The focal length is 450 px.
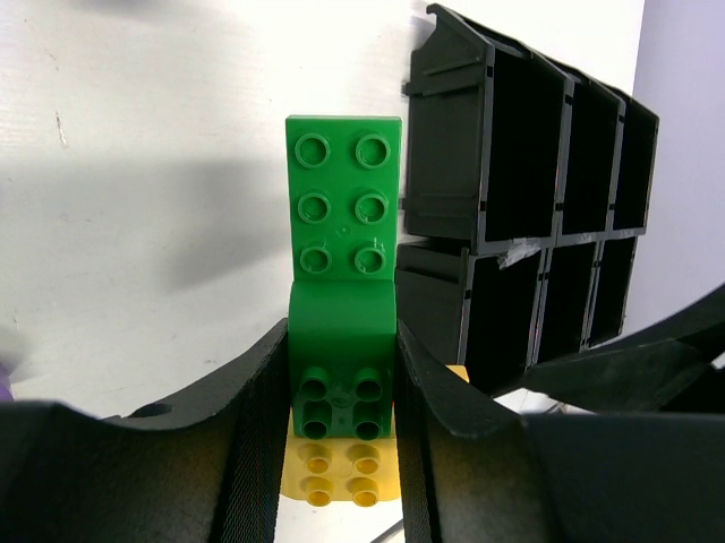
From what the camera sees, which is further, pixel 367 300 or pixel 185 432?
pixel 367 300

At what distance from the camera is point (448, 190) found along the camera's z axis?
0.326 m

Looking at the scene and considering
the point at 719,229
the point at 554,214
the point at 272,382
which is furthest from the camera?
the point at 719,229

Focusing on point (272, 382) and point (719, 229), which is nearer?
point (272, 382)

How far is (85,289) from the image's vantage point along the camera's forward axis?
0.228m

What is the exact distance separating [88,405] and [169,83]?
0.593 feet

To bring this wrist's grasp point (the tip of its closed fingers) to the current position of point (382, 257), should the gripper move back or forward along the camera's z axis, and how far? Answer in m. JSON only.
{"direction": "back", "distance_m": 0.020}

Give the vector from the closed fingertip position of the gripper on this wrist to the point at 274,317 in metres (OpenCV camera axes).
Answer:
(-0.054, 0.012, 0.159)

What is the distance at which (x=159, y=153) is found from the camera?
9.44 inches

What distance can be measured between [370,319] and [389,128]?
5.3cm

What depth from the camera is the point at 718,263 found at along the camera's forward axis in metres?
0.638

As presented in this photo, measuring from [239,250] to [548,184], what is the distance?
263 mm

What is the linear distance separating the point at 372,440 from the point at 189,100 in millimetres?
207

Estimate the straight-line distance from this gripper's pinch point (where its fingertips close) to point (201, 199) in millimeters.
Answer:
154

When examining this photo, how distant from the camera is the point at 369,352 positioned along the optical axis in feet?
0.420

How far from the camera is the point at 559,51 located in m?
0.492

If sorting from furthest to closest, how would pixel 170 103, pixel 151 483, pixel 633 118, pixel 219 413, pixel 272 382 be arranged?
1. pixel 633 118
2. pixel 170 103
3. pixel 272 382
4. pixel 219 413
5. pixel 151 483

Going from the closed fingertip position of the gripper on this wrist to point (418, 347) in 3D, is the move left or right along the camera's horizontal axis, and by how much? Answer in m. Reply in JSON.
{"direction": "right", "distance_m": 0.021}

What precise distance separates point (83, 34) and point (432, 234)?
246 millimetres

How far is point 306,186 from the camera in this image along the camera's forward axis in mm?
123

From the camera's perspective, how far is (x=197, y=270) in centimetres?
26.6

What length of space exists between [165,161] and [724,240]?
0.736 metres

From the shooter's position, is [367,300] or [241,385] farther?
[367,300]

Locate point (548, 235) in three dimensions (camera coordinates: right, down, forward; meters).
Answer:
(0.161, -0.033, 0.378)

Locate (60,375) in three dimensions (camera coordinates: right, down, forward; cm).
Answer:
(-15.6, 5.2, 22.8)

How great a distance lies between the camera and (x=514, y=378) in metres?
0.415

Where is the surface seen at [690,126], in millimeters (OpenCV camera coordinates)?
(472, -213, 628)
